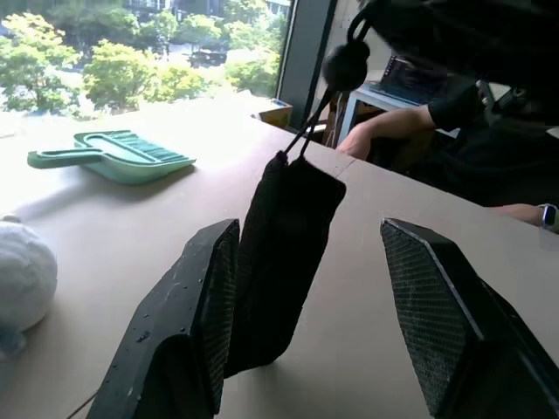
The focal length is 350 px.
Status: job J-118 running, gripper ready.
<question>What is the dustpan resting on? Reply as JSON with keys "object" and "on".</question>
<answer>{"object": "dustpan", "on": "table"}</answer>
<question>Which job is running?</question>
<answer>J-118</answer>
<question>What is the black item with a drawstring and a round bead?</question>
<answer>It is a small black drawstring pouch.</answer>
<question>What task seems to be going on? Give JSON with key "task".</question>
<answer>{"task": "handling a small black pouch with a gripper"}</answer>
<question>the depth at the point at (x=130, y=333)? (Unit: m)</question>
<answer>Around 0.065m</answer>
